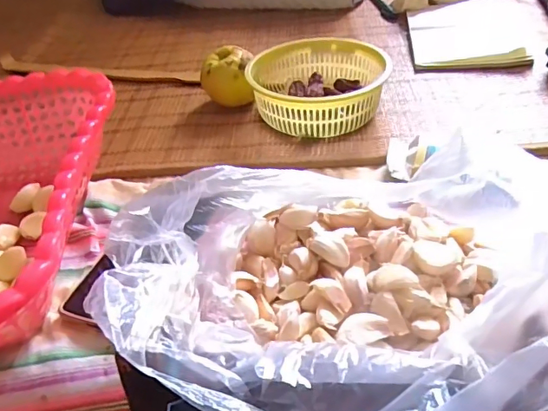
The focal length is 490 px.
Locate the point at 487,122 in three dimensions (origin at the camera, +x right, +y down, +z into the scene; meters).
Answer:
(0.221, -0.086, 0.507)

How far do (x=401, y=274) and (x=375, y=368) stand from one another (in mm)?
120

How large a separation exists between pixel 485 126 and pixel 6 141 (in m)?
0.49

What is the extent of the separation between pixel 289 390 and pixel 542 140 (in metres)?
0.38

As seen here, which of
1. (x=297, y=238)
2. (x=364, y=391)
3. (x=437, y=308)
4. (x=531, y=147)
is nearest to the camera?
(x=364, y=391)

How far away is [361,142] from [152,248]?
0.26m

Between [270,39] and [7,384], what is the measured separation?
57.2cm

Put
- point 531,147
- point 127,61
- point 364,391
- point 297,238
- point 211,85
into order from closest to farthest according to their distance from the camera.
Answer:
point 364,391 < point 297,238 < point 531,147 < point 211,85 < point 127,61

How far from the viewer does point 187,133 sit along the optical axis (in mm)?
546

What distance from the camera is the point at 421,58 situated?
0.62m

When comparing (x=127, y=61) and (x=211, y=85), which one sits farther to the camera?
(x=127, y=61)

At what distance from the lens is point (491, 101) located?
53.6 cm

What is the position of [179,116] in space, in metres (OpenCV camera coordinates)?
(-0.112, -0.105, 0.577)

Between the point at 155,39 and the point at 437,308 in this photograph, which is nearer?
the point at 437,308

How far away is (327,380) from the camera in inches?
8.77

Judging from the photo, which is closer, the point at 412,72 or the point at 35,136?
the point at 35,136

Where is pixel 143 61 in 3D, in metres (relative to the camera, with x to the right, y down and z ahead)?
(-0.192, -0.212, 0.716)

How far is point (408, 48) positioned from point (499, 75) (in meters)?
0.12

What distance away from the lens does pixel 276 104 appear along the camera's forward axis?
0.51 m

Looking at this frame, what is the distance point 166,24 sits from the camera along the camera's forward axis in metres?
0.82

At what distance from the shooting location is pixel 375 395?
220 millimetres

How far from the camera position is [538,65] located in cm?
58.2

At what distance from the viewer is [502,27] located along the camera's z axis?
0.67m
